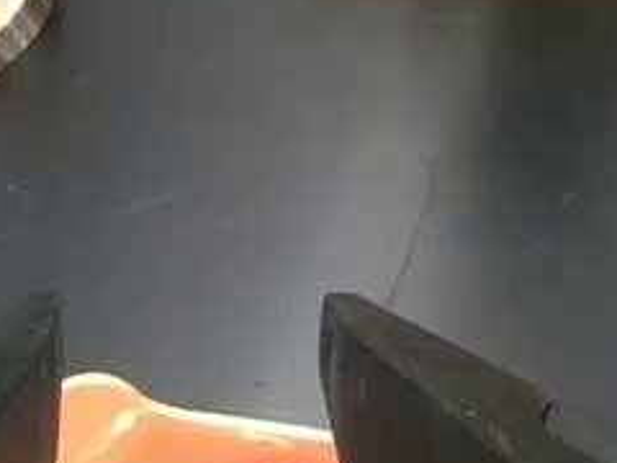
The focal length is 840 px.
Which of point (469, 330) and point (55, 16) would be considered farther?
point (55, 16)

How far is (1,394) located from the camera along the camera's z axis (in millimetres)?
72

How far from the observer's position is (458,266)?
29.1 cm

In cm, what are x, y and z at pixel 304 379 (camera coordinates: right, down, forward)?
(-0.3, 4.7, 27.7)

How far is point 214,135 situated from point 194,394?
10.7cm

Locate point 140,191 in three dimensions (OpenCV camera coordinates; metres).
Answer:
(-0.066, -0.016, 0.322)

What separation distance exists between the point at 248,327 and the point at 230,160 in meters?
0.070

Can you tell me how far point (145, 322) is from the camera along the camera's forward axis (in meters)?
0.293

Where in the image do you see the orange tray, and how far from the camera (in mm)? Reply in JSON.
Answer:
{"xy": [137, 415], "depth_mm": 226}

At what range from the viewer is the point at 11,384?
0.074 metres

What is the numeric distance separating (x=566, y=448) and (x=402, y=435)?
0.058ft

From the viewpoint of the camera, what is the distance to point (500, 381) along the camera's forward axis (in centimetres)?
8.6

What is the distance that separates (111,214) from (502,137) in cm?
14.5

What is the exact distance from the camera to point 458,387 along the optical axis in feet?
0.273

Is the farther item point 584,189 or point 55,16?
point 55,16

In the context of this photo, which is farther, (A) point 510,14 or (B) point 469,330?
(A) point 510,14

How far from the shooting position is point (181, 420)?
0.752 ft

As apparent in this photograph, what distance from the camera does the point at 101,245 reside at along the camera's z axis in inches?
12.28
